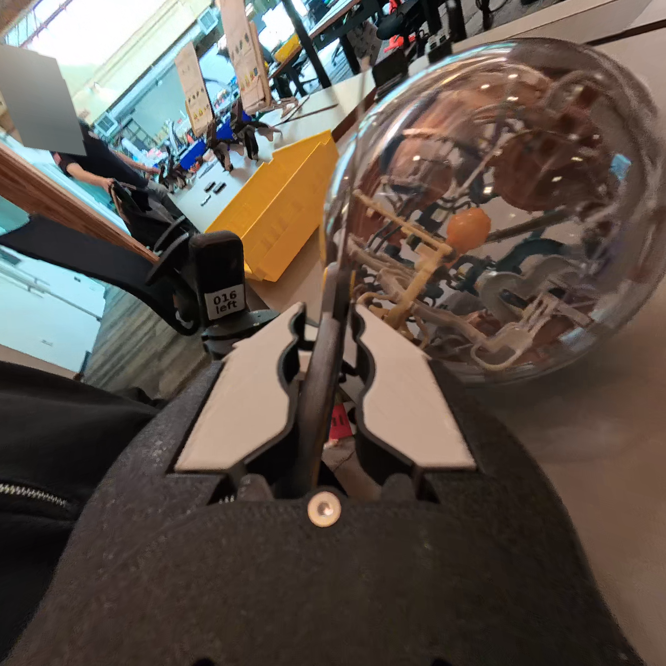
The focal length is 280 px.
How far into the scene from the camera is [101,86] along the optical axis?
4522 millimetres

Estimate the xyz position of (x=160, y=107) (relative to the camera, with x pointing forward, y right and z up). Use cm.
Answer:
(472.9, -292.7, 381.9)

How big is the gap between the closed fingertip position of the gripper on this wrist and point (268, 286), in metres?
0.407

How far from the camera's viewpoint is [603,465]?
174mm

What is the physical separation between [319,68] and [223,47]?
389.3cm

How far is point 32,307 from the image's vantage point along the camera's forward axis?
3.658 metres

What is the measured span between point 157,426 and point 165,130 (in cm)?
643.6

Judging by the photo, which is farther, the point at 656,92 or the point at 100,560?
the point at 656,92

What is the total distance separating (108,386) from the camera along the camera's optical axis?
2.786m

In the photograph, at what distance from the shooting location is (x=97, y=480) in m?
0.224

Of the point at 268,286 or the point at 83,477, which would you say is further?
the point at 268,286

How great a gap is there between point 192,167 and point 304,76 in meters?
3.409

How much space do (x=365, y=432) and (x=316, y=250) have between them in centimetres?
47.1

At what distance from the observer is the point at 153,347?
2.662 m

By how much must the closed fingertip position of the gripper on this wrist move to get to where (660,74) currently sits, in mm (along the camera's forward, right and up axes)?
(152, 357, 267)

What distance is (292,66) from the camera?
12.053 feet

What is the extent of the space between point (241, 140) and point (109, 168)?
166.0cm

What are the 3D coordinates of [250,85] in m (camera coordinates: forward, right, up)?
(1.154, -0.342, 1.023)

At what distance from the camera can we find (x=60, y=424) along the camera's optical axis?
231 millimetres

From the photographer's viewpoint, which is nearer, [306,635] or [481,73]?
[306,635]

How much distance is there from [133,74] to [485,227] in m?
6.953

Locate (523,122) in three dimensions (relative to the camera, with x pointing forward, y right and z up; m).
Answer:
(0.121, 0.083, 0.091)

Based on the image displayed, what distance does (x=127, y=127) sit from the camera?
15.546ft

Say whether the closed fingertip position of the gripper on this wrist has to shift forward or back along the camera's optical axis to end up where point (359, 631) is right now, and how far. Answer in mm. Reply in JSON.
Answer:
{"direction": "back", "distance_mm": 114}

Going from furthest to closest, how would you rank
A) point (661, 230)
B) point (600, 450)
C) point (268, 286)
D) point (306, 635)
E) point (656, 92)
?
point (268, 286) > point (656, 92) > point (600, 450) > point (661, 230) > point (306, 635)

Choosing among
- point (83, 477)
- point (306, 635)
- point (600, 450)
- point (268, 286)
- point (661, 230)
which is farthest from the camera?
point (268, 286)

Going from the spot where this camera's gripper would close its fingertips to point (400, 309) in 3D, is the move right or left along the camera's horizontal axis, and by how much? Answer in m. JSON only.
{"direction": "right", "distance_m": 0.037}
